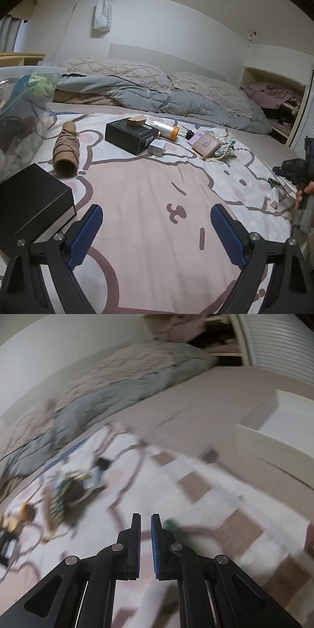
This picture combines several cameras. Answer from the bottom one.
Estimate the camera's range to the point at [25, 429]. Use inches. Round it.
19 inches
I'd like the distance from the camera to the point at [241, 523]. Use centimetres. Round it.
12 centimetres
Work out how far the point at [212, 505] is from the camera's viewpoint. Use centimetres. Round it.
15 centimetres
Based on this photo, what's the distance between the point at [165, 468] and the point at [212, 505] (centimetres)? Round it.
9 centimetres
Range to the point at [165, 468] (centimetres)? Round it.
21 centimetres
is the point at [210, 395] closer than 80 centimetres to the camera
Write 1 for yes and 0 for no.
1
